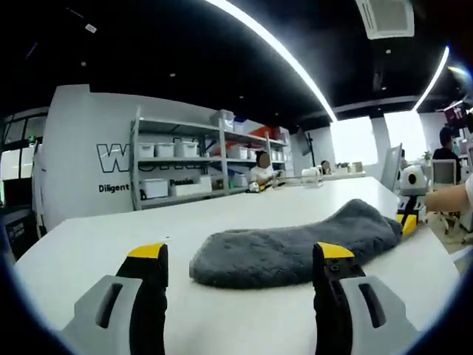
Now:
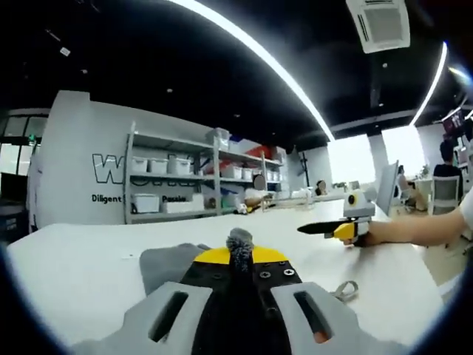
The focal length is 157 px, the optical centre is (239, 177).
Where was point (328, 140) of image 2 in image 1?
[331, 120]
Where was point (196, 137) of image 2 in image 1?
[201, 119]
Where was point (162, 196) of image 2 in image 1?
[169, 180]
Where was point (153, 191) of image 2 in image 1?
[160, 176]
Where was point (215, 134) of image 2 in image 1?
[220, 116]
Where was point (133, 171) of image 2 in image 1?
[140, 157]
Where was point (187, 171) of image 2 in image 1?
[194, 154]
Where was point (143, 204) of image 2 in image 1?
[151, 189]
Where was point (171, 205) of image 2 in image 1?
[179, 189]
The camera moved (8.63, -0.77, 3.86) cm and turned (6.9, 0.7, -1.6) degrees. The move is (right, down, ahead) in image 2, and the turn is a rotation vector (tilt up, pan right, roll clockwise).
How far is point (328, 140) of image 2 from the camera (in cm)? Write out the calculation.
Same point in image 1: (331, 120)
Lens distortion: too large to triangulate
Depth ~ 534.3 cm
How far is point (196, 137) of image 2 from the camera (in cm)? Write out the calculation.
Same point in image 1: (201, 119)
Lens distortion: small
Without the rotation = (201, 119) rotated by (-6.9, -0.7, 1.6) degrees = (202, 139)
Shift in x = 202 - 196 = 6 px, too small to triangulate
Depth ~ 329.8 cm
